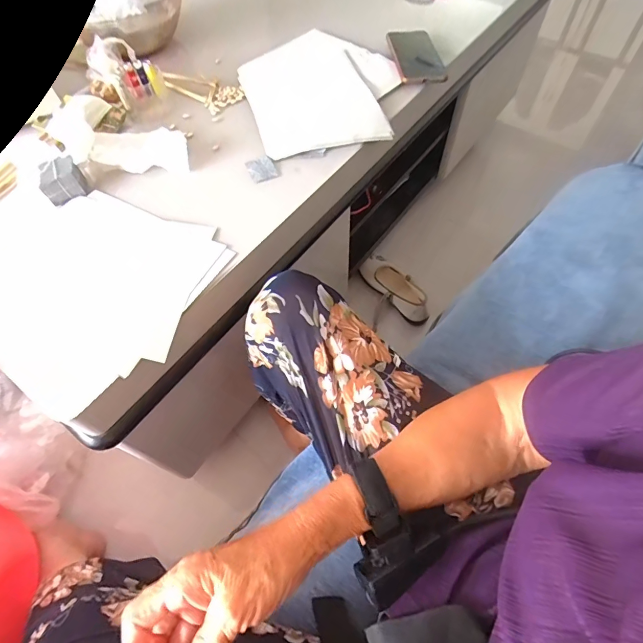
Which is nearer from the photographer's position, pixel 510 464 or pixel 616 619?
pixel 616 619

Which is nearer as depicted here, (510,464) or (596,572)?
(596,572)

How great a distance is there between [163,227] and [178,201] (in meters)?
0.049

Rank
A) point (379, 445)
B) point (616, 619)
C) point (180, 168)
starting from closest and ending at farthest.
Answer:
point (616, 619) < point (379, 445) < point (180, 168)

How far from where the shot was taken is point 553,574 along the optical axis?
0.205 m

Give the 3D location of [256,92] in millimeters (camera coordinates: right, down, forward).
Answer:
(-152, -533, 909)

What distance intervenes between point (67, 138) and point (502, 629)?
2.312ft

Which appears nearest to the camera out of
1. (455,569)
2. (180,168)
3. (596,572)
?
(596,572)

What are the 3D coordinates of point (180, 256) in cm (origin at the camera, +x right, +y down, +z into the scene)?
(-17.5, -8.1, 48.6)

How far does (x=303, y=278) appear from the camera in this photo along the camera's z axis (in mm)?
433

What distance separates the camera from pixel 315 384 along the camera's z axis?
396mm

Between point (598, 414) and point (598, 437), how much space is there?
0.015 metres

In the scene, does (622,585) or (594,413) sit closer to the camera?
(622,585)

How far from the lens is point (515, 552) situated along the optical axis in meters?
0.234

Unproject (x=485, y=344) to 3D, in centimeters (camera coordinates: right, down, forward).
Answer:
(20.4, 2.8, 48.7)

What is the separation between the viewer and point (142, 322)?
43.9 cm

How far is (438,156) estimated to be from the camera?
105.2cm

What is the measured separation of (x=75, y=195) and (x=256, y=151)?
0.259 m

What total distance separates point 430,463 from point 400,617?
11.9 centimetres

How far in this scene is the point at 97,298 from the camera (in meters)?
0.466

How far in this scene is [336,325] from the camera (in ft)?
1.315

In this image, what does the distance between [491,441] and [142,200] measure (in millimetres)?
517

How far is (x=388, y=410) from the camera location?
375 mm
